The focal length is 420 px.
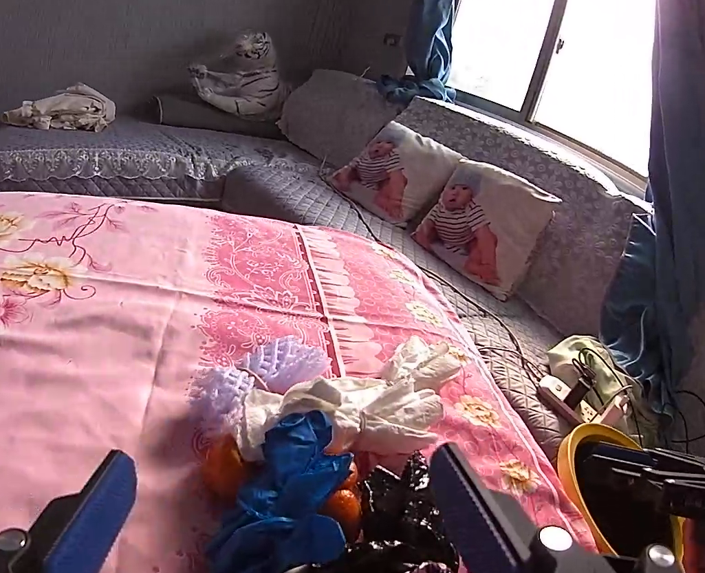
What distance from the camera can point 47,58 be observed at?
4.904 feet

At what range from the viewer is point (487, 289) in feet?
3.921

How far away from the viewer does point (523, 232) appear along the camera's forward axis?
1.195 metres

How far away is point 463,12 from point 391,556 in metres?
2.569

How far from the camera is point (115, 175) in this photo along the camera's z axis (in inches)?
48.55

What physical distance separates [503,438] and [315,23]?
8.763ft

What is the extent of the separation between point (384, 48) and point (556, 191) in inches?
60.56

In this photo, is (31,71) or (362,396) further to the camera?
(31,71)

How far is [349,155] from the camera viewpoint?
1.892 metres

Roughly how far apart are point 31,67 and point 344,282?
2.130 m

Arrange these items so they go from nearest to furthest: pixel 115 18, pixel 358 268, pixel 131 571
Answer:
pixel 131 571 → pixel 358 268 → pixel 115 18

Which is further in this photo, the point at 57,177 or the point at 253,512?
the point at 57,177

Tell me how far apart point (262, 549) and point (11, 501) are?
154mm

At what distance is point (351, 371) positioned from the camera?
0.397 meters

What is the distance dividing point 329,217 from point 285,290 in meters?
0.749

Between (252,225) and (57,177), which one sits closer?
(252,225)

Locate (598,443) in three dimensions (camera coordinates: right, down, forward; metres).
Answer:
(0.367, 0.207, 0.508)

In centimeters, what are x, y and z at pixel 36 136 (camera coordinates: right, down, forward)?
(-114.4, -62.2, 119.9)

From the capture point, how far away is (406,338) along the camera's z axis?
0.469m

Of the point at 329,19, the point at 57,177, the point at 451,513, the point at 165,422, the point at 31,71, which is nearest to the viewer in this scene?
the point at 451,513

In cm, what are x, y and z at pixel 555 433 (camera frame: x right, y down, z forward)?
(36.7, 24.0, 65.4)

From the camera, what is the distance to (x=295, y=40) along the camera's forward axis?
7.514 ft

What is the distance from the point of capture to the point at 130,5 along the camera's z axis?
1.628 meters
